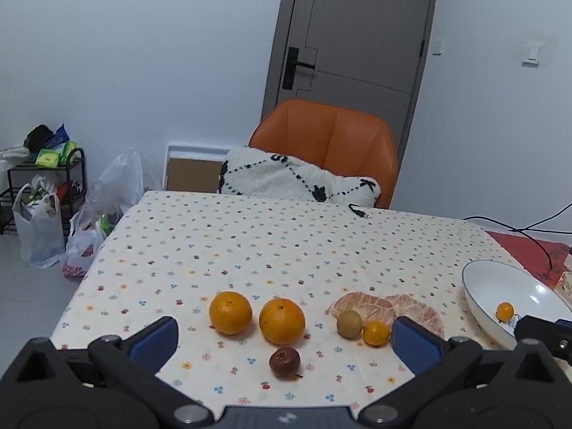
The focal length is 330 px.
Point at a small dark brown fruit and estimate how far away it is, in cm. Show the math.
Position in the image: (284, 363)
Opposite edges: (284, 346), (284, 379)
Apparent size = 379 - 346 = 33 px
Physical size ~ 2.6 cm
Distance from the camera = focal length * physical size / apparent size = 330 * 2.6 / 33 = 26.0 cm
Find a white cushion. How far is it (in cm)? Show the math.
Position in the image: (290, 180)
Opposite edges: (221, 169), (380, 187)
Apparent size = sqrt((380 - 221)**2 + (187 - 169)**2) = 160 px
Physical size ~ 47.0 cm
Distance from the camera = focal length * physical size / apparent size = 330 * 47.0 / 160 = 96.9 cm
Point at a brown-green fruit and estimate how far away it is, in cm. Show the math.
Position in the image: (350, 324)
Opposite edges: (349, 309), (349, 339)
Apparent size = 339 - 309 = 30 px
Physical size ~ 2.9 cm
Distance from the camera = focal length * physical size / apparent size = 330 * 2.9 / 30 = 31.9 cm
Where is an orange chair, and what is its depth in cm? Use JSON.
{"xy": [329, 143], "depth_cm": 101.6}
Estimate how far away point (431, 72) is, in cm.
150.8
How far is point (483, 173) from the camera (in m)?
1.181
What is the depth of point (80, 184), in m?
1.563
